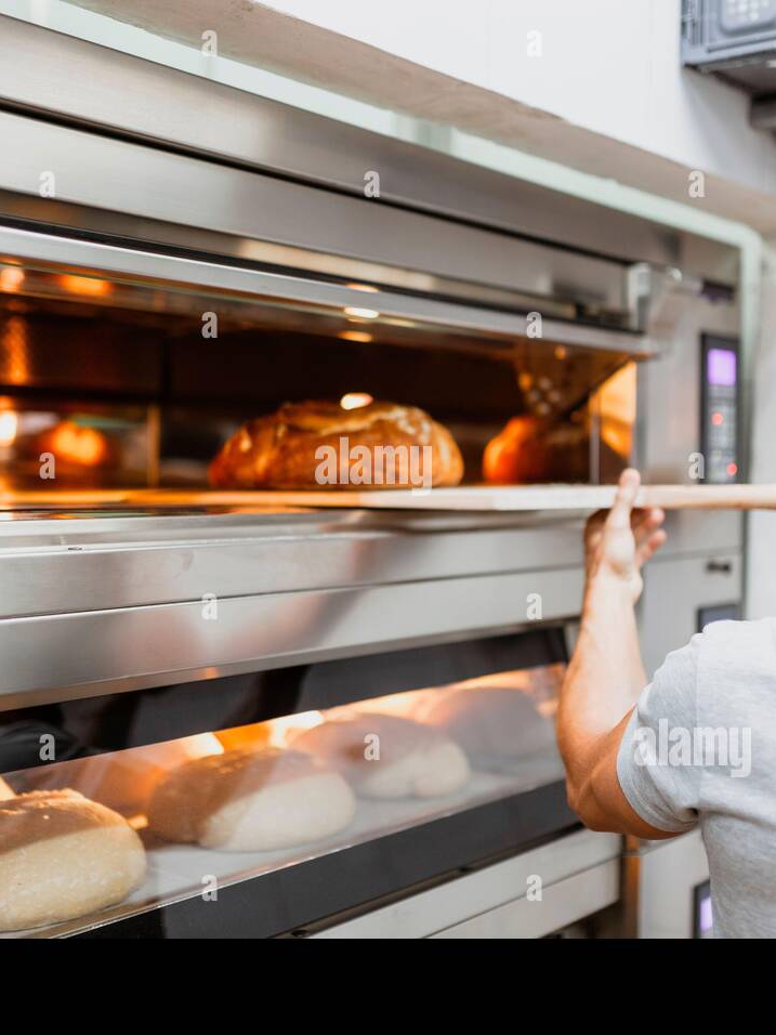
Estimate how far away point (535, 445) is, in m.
1.67
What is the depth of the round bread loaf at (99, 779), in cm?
103.0
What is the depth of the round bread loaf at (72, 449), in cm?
139.8
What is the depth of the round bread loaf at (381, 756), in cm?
129.0
